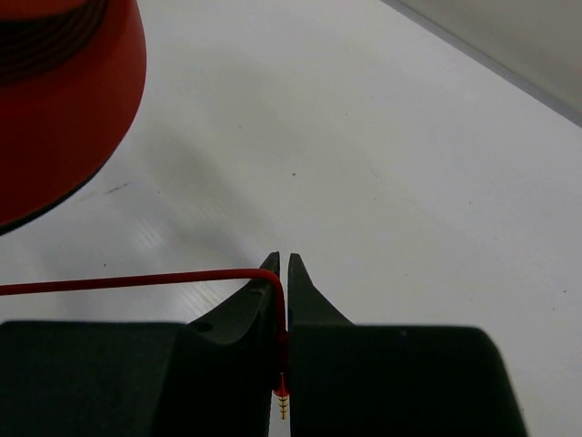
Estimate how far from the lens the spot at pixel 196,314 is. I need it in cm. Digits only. 27.8
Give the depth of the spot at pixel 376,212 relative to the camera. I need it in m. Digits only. 0.325
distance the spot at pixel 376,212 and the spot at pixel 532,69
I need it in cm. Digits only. 28.5
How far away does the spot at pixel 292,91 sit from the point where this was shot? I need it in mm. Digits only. 385
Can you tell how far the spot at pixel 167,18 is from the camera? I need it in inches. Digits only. 16.8
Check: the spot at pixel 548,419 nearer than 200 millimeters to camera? no
